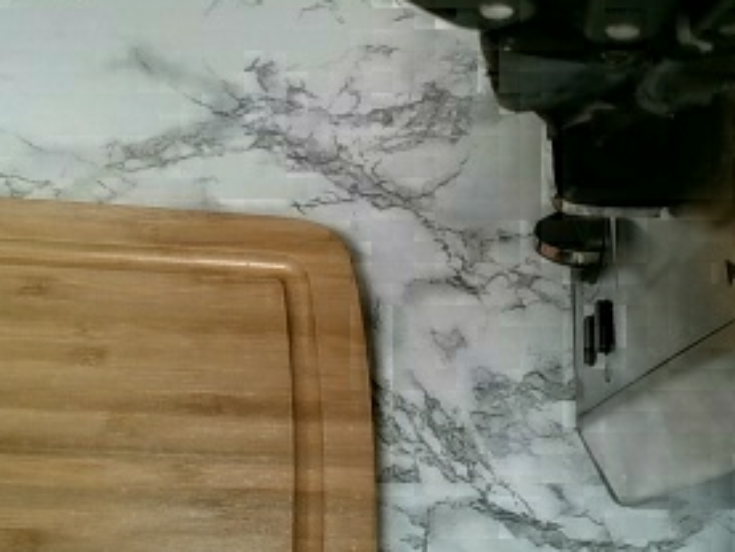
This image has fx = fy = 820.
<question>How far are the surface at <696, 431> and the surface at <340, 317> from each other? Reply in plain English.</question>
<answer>0.132 metres</answer>
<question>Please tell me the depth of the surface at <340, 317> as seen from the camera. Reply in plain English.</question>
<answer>The surface at <340, 317> sits about 0.285 metres away.</answer>
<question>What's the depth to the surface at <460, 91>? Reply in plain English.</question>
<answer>Roughly 0.336 metres from the viewpoint.</answer>
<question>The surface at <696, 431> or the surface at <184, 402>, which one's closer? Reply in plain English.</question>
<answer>The surface at <696, 431> is in front.</answer>
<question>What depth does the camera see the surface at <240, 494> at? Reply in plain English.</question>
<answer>Roughly 0.264 metres.</answer>
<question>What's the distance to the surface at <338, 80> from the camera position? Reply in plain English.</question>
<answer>The depth is 0.336 metres.</answer>
